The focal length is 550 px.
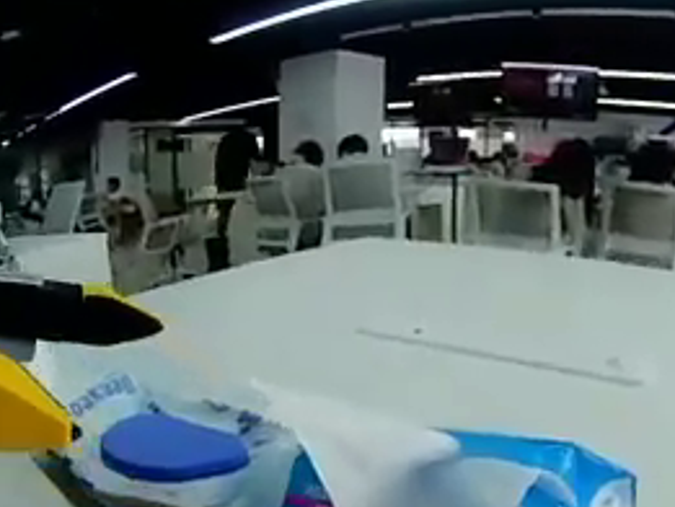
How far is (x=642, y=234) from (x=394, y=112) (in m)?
3.207

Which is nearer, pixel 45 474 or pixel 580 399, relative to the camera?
pixel 45 474

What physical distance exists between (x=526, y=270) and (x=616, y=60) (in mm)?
4849

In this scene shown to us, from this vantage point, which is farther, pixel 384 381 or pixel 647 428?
pixel 384 381

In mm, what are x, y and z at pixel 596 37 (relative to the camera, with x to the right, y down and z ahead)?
(2362, -2257, 4692)

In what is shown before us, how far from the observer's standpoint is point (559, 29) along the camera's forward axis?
4803mm

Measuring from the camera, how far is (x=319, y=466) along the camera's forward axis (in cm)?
16.3

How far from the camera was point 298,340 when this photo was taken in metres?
0.558

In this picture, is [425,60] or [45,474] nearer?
[45,474]

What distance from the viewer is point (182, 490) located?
0.861 feet

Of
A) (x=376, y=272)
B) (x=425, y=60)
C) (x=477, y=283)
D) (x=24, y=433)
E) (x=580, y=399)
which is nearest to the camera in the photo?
(x=24, y=433)

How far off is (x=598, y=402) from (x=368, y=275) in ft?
1.750

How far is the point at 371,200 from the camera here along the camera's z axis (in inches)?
132.52

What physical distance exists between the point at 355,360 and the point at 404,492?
12.05 inches

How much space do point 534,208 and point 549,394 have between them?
2.541m

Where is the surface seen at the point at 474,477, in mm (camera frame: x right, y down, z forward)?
(46, 77, 173)

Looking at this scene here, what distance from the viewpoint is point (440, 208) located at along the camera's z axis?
343.4cm

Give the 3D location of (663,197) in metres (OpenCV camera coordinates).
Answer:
(1.677, -0.367, 2.527)

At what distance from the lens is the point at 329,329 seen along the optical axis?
0.585 m

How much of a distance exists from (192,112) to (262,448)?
229.98 inches

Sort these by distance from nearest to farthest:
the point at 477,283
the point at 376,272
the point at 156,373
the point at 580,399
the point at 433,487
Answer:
the point at 433,487, the point at 580,399, the point at 156,373, the point at 477,283, the point at 376,272

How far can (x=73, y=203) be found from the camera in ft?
8.366

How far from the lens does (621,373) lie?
41.8 cm
